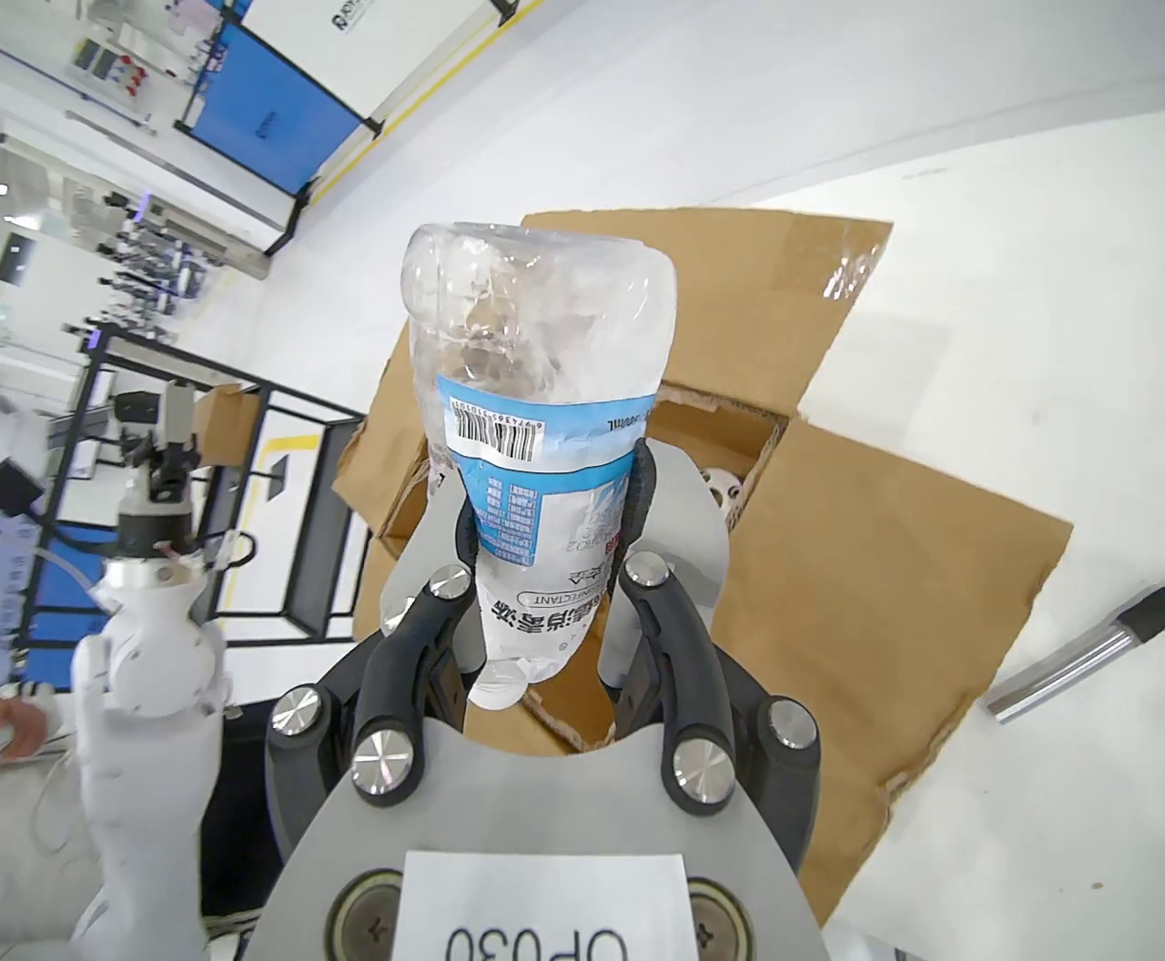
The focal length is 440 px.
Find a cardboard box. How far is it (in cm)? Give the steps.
Position in the image: (224, 411)
Opposite edges: (226, 384), (226, 466)
Size in pixels = 466 - 384 = 82 px
True size ~ 22.8 cm
Depth = focal length * true size / size in pixels = 440 * 22.8 / 82 = 122.3 cm
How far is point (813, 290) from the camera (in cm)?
22.9
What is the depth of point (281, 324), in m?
3.336
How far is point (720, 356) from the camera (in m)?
0.251
